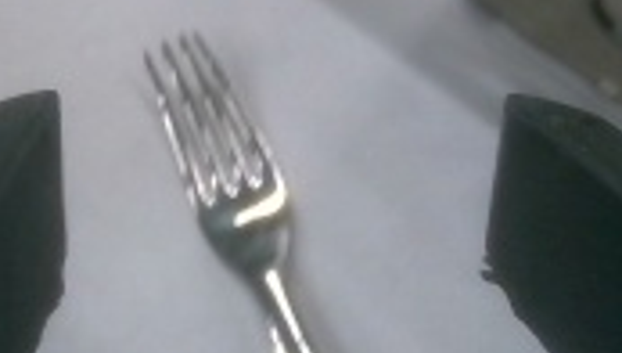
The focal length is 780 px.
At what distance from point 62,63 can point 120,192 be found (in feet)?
0.147

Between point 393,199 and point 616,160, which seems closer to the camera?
point 616,160

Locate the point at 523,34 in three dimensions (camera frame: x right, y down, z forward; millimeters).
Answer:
(54, -37, 207)

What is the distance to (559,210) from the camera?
91mm

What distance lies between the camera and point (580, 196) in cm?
8.7

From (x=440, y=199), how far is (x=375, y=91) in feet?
0.108

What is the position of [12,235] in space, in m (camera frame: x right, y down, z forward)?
(-0.030, 0.006, 0.077)

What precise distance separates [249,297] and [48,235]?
111 millimetres

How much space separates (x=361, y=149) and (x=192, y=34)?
59mm

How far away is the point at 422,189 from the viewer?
202 mm

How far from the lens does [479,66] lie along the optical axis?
0.687 ft

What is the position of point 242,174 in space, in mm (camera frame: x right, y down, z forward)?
(-19, -1, 206)

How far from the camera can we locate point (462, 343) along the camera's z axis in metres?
0.192

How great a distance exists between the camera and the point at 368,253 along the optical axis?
0.653 feet

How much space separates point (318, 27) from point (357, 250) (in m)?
0.063

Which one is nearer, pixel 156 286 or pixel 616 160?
pixel 616 160

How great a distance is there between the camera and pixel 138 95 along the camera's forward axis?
0.708 feet

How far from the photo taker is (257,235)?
0.201m

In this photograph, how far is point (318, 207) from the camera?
0.203 m

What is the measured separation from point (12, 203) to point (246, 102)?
13.8 cm
